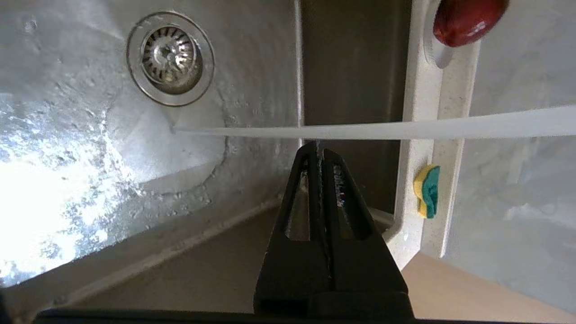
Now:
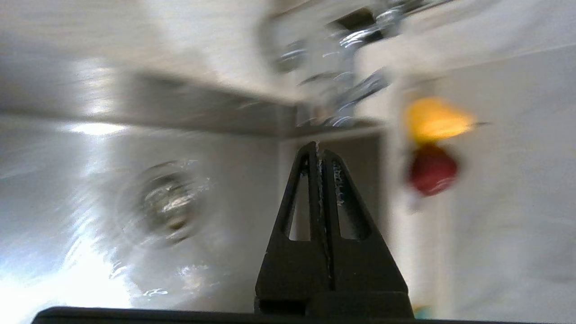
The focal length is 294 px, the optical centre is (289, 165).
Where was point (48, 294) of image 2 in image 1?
[71, 150]
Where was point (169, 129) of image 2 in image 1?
out of view
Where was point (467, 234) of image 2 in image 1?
[494, 91]
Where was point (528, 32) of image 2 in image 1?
out of view
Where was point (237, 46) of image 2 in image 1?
out of view
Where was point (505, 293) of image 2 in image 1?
[522, 148]
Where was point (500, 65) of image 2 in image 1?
out of view
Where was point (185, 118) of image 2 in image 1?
out of view
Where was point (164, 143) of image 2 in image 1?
out of view
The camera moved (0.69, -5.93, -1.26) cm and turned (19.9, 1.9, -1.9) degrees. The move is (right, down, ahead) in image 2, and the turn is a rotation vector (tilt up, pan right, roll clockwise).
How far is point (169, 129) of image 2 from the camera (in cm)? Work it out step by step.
In image 1: out of view, so can't triangulate
Depth by eye ≈ 44.1 cm
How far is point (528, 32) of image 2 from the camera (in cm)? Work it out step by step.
In image 1: out of view, so can't triangulate
Depth by eye ≈ 39.0 cm
